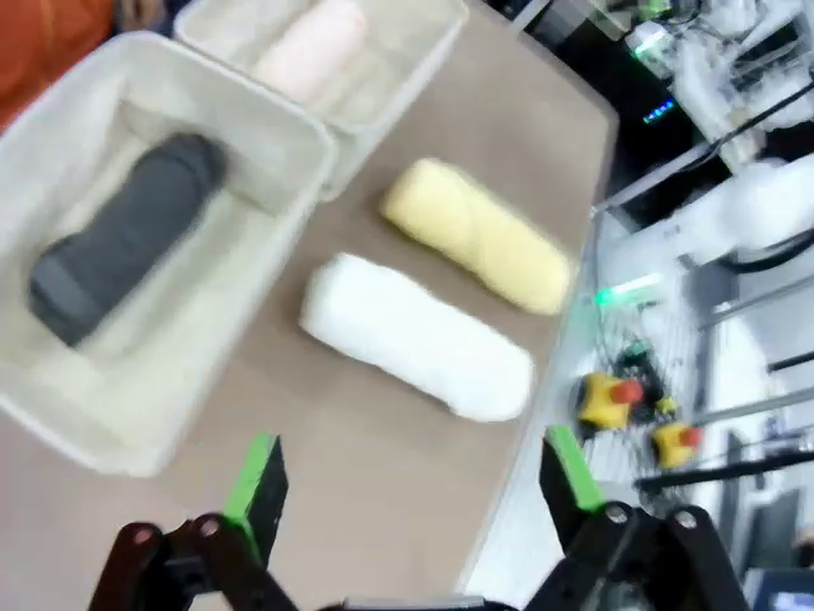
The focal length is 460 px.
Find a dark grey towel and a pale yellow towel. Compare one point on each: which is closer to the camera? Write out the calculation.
Dark grey towel: pixel (126, 237), depth: about 30.1 cm
Pale yellow towel: pixel (477, 237), depth: about 46.1 cm
Depths: 30.1 < 46.1
Answer: dark grey towel
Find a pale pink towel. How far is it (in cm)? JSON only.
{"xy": [313, 45], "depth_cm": 42.7}
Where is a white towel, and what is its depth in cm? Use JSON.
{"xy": [415, 336], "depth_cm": 38.3}
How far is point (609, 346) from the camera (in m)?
0.81
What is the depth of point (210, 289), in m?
0.38
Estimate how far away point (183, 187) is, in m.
0.33
